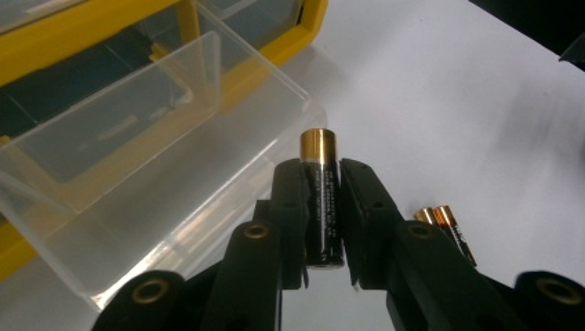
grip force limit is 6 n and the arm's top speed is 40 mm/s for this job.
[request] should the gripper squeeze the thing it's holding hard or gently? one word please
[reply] gently
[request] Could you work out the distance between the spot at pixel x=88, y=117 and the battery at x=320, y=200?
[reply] 5.7 inches
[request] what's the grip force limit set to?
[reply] the grip force limit is 6 n.
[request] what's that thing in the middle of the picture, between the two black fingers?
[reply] a black and gold battery
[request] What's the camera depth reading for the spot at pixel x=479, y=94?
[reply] 12.7 inches
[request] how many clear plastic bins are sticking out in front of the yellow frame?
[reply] there's one clear plastic bin.
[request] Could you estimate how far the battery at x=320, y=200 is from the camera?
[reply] 3.6 inches
